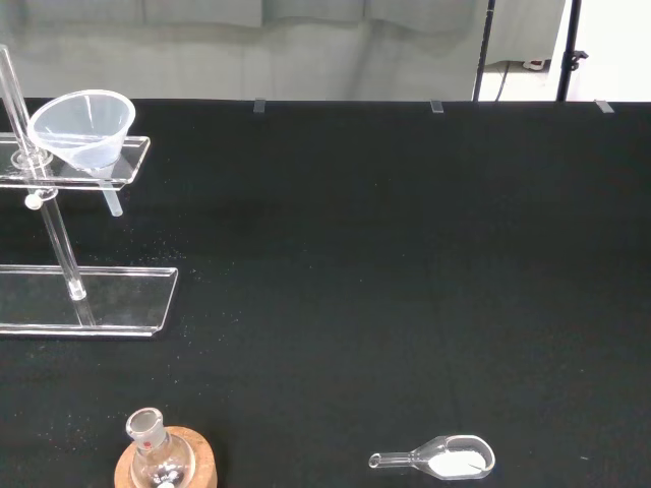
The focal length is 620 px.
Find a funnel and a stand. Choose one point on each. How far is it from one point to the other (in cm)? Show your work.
Funnel: at (82, 128), depth ≈ 56.8 cm
Stand: at (91, 310), depth ≈ 66.9 cm
Difference in the image plane ≈ 17.9 cm
Depth difference = 66.9 − 56.8 = 10.1 cm
Distance = √(difference in the image plane² + depth difference²) = √(17.9² + 10.1²) = 20.6 cm
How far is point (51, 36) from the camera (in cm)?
133.1
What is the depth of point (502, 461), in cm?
55.0
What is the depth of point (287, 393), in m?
0.597
